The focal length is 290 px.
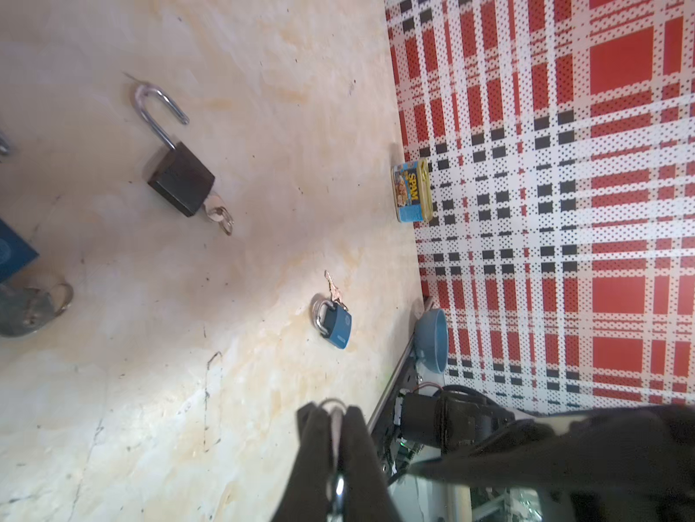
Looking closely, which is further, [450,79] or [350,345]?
[450,79]

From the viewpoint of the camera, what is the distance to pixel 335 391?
32.3 centimetres

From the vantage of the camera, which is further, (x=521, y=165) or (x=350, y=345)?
(x=521, y=165)

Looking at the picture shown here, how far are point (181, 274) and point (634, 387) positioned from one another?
802 mm

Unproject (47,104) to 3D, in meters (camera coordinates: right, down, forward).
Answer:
(-0.135, -0.066, 0.125)

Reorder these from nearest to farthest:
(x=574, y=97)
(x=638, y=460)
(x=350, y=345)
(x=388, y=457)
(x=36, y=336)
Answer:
1. (x=638, y=460)
2. (x=36, y=336)
3. (x=350, y=345)
4. (x=388, y=457)
5. (x=574, y=97)

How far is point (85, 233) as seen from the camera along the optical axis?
0.135 meters

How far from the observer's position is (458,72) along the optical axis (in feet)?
1.828

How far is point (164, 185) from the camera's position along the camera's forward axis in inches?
6.23

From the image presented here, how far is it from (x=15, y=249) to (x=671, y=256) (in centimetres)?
77.2

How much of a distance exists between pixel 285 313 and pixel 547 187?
1.770 ft

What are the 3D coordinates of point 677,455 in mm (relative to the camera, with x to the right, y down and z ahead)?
(103, 57, 97)

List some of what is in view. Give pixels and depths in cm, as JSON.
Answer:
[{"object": "blue bowl", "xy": [433, 338], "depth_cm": 54.1}, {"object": "small blue padlock", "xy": [333, 323], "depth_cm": 30.3}, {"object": "loose key", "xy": [333, 289], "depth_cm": 32.9}]

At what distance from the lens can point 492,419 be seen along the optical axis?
0.369 metres

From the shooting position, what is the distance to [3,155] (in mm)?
112

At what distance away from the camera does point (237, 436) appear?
20.7cm

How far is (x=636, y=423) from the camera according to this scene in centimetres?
10.8

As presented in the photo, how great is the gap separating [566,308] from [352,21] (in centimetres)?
61.1
